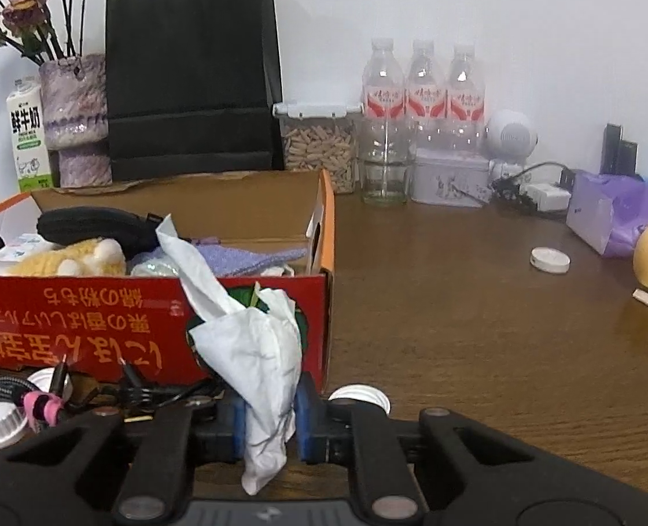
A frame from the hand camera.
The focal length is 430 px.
Which is nearer to the camera, would you say: pixel column 354, row 232 or pixel column 541, row 344? pixel column 541, row 344
Quick one: depth of pixel column 357, row 229 in mm? 466 mm
I want to know how far pixel column 249, row 208 is from the camera. Measure in mm. 415 mm
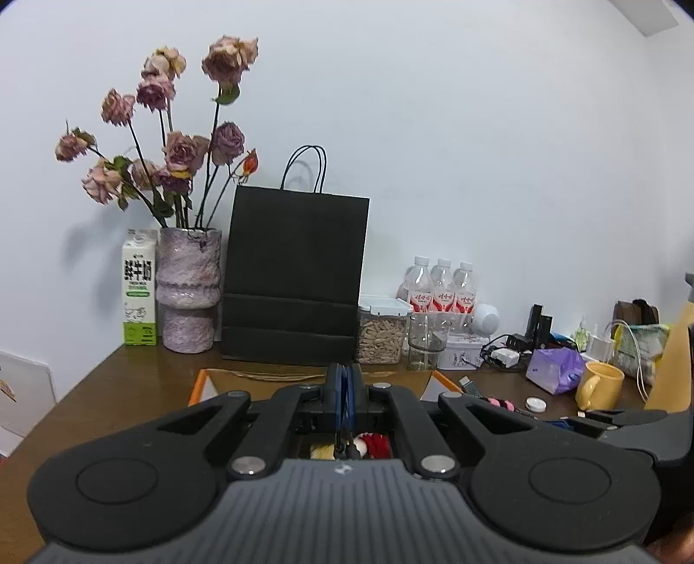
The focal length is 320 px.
Which is nearer to the camera, would you say: pixel column 272, row 246 or pixel column 449, row 390? pixel column 449, row 390
Quick one: depth of pixel column 373, row 45 in mm? 640 mm
I want to know how far pixel column 118, row 183 is from the camera. Measure in mm. 430 mm
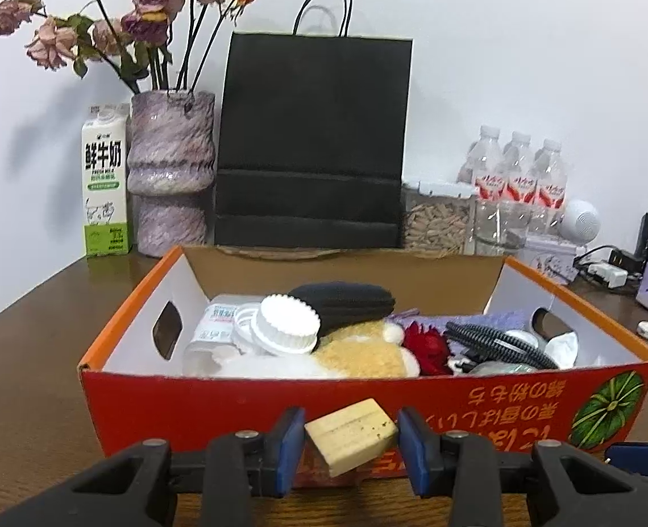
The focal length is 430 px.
Which is nearer to the camera, would you say: pixel column 271, row 184 or pixel column 390, row 387? pixel column 390, row 387
Quick one: depth of pixel column 268, row 442 in mm? 102 mm
I want to know how far pixel column 29, row 361 is from the camera. Measure in mm. 302 mm
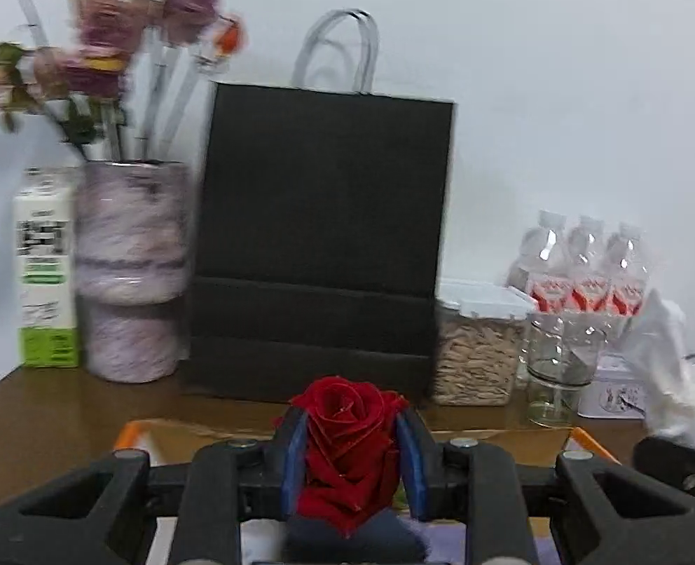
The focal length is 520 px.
Which is nearer to the camera, would you say: pixel column 43, row 137 or pixel column 62, row 120? pixel column 62, row 120
Quick one: depth of pixel column 55, row 415 in mm? 455 mm
I want to know how far pixel column 93, row 363 is from the camera. Measure in mm. 562 mm
